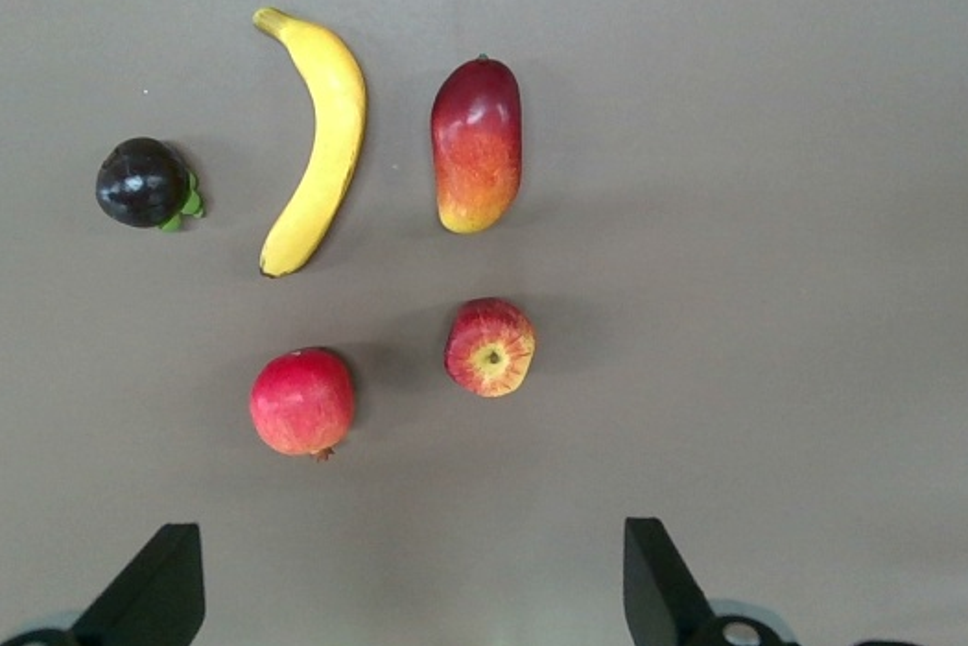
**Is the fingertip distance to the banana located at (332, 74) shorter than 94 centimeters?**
Yep

